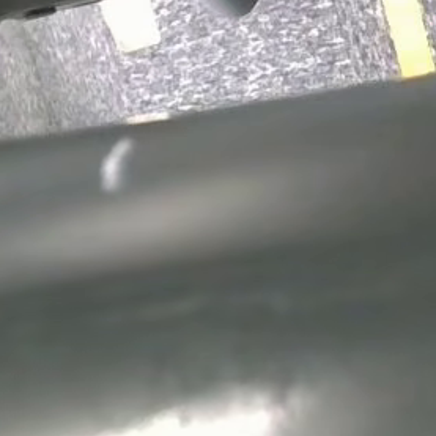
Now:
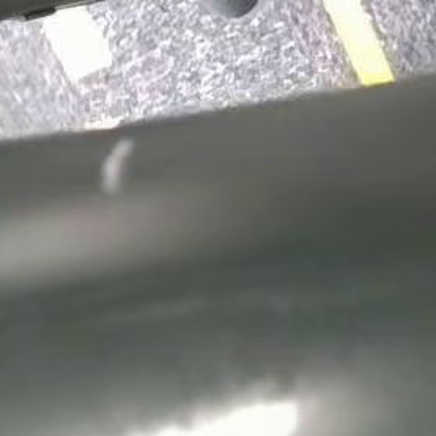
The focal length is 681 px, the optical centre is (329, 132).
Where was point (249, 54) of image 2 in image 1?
[302, 62]
